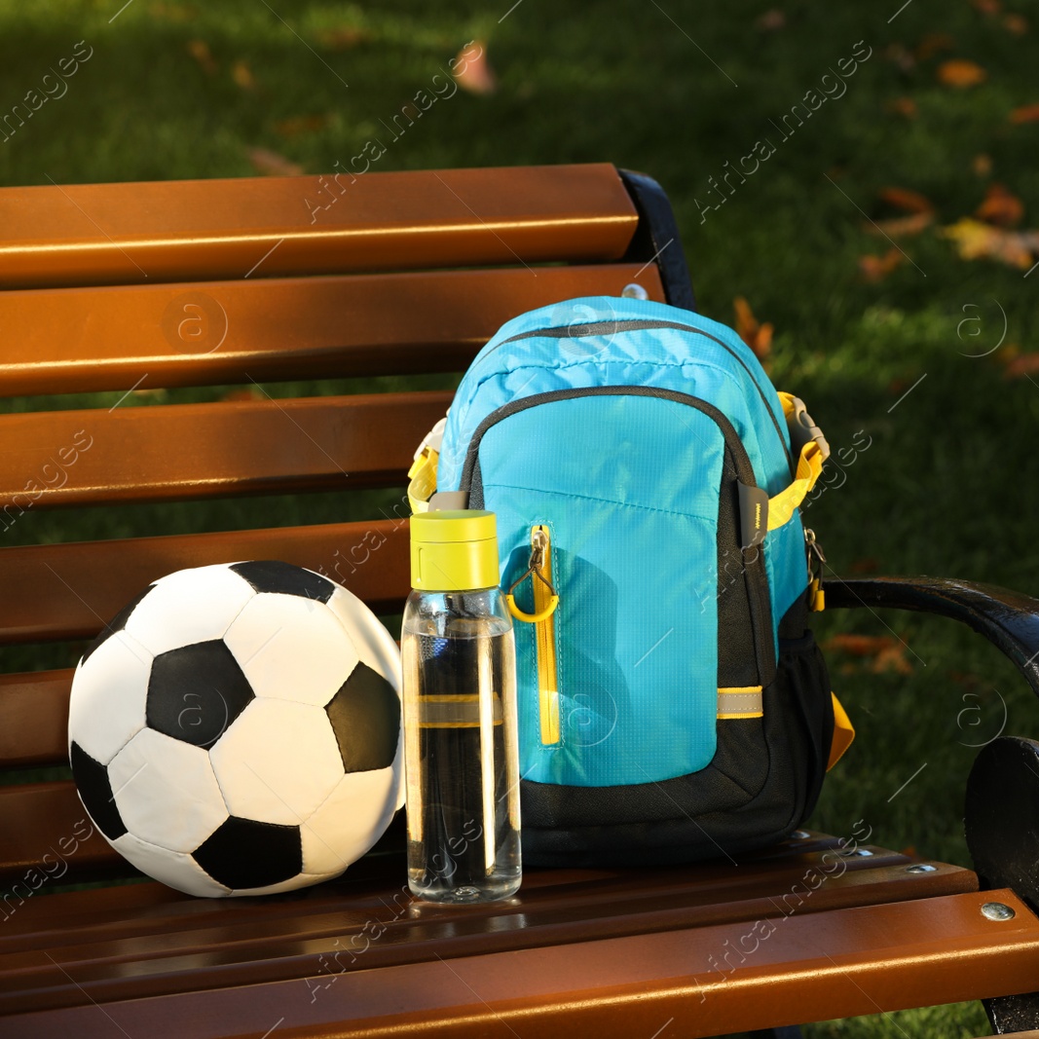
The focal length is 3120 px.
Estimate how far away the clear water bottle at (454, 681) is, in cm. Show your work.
Endpoints: (454, 511), (464, 903)
Actual size ≈ 39.2 cm
Apparent size = √((464 − 454)² + (903 − 511)²) = 392 px
Distance = focal length × actual size ÷ apparent size = 3120 × 39.2 ÷ 392 = 312.0 cm
